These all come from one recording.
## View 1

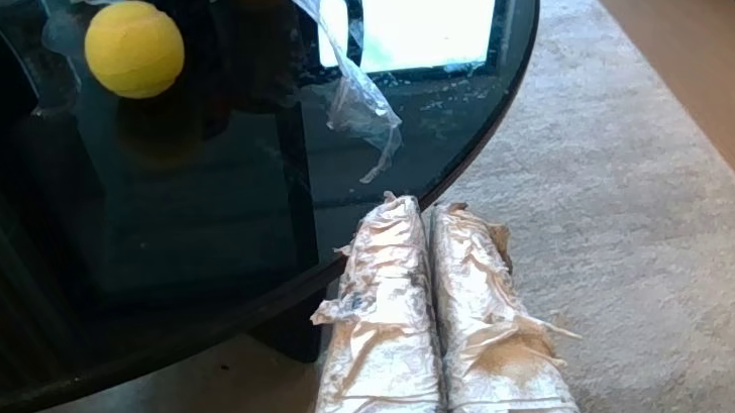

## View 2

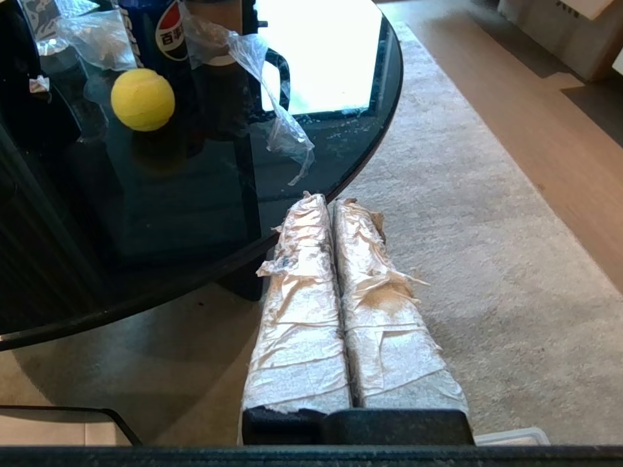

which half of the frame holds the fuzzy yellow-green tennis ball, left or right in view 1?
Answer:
left
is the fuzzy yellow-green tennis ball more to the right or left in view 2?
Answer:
left
